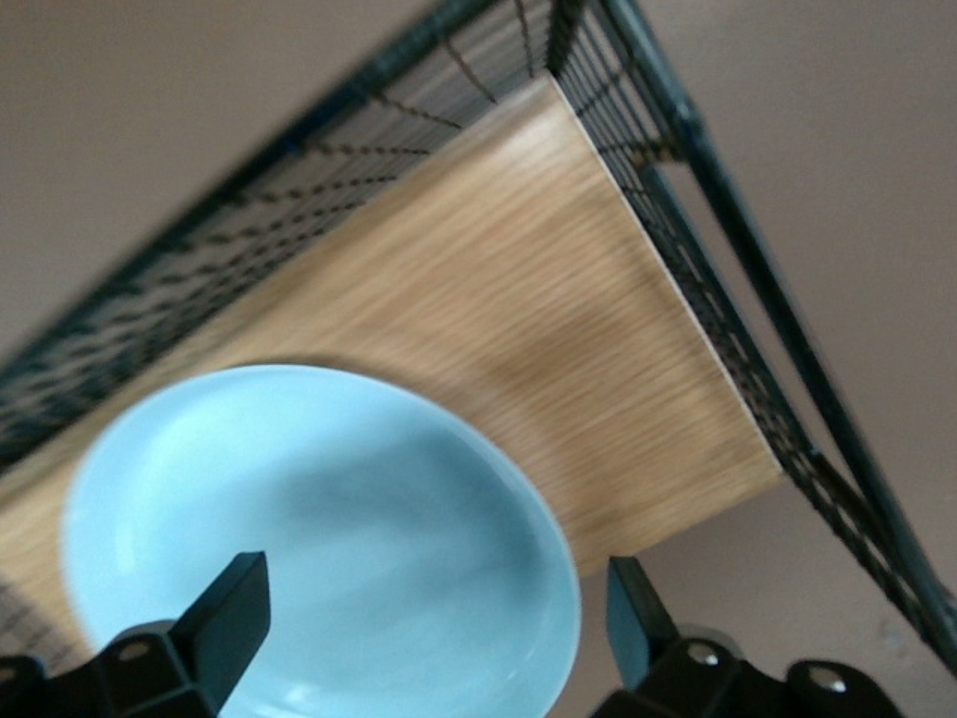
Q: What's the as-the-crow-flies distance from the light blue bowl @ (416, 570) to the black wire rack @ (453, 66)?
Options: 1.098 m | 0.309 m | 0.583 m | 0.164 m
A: 0.164 m
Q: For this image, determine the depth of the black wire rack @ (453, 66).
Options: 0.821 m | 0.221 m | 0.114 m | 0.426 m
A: 0.114 m
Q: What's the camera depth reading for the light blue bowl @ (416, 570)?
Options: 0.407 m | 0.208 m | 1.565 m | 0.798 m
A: 0.208 m
